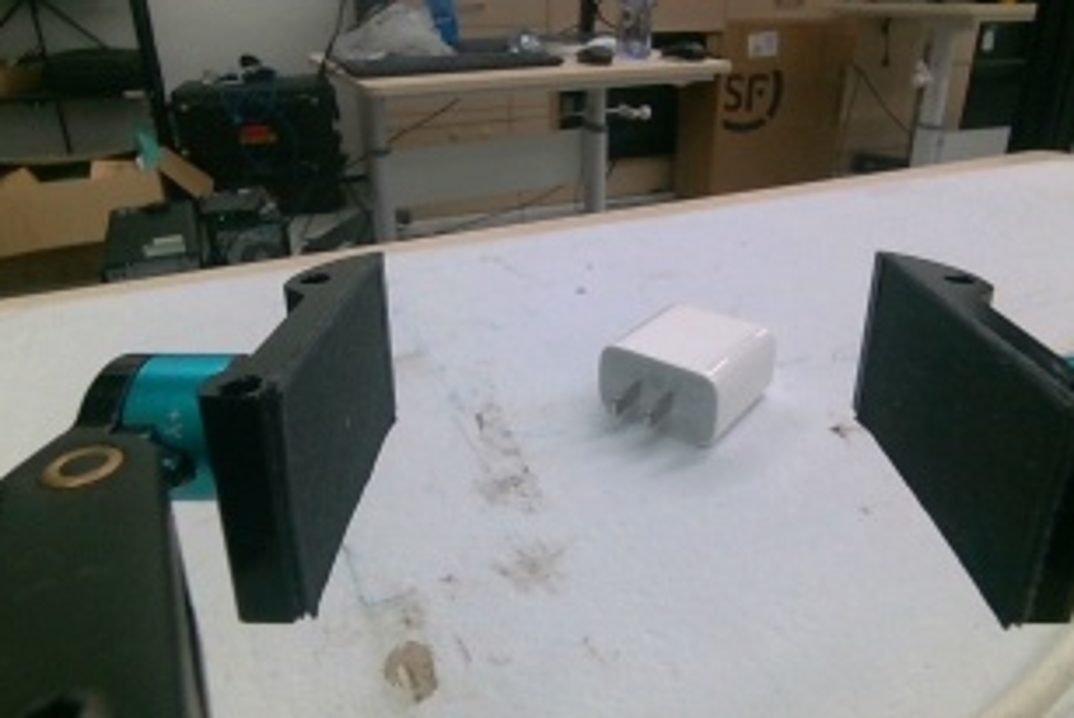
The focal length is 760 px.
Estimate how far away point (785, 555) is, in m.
0.214
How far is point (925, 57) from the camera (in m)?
2.381
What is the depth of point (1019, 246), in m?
0.448
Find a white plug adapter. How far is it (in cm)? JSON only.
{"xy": [687, 369], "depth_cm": 25.6}
